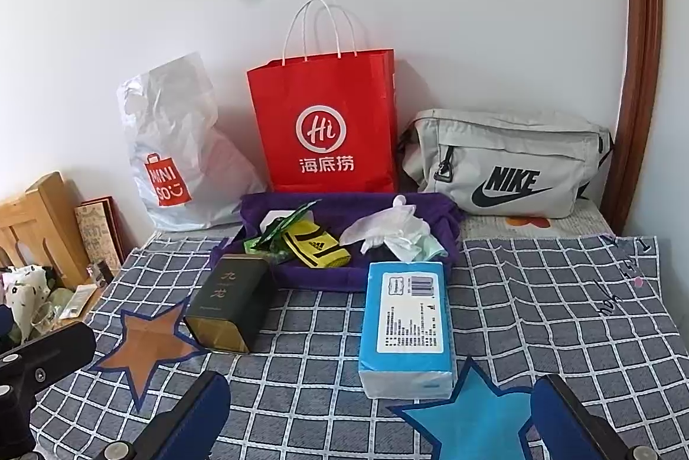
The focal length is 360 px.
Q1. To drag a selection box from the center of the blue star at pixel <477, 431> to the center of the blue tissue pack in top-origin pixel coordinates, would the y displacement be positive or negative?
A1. Negative

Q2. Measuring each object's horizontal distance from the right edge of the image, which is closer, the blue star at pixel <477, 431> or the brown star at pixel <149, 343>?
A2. The blue star

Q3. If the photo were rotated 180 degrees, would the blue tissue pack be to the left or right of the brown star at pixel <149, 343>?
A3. Left

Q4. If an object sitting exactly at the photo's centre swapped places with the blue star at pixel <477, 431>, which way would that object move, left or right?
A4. Right

